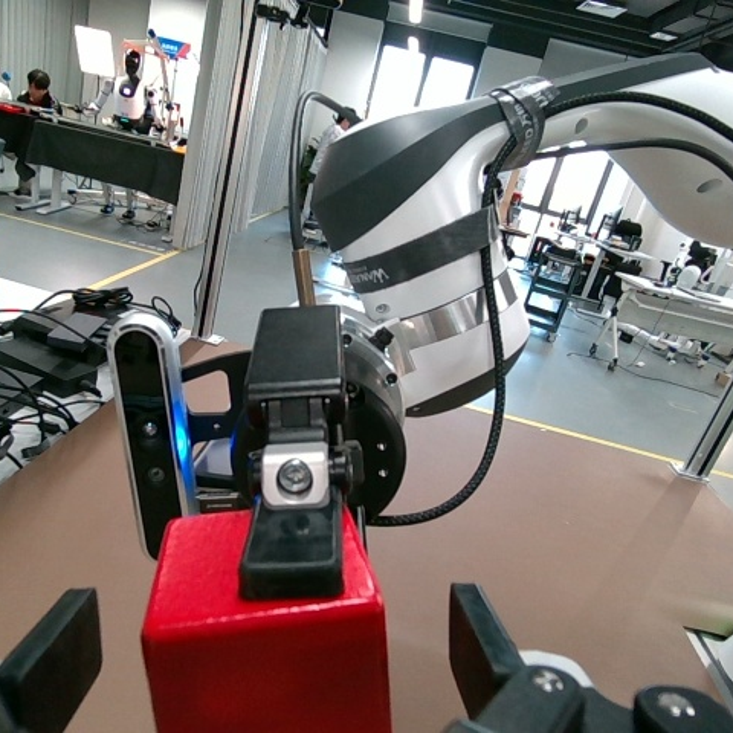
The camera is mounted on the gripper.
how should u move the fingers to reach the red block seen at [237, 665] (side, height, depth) The move is 0.8 cm left, 0.3 cm down and 2.8 cm back.
